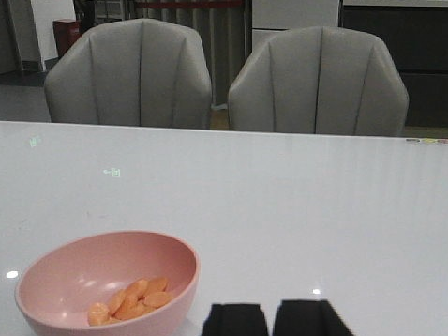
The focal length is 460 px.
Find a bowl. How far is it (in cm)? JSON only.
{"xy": [84, 272], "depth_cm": 39.6}
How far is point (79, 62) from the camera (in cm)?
133.7
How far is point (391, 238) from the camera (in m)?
0.531
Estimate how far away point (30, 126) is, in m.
0.919
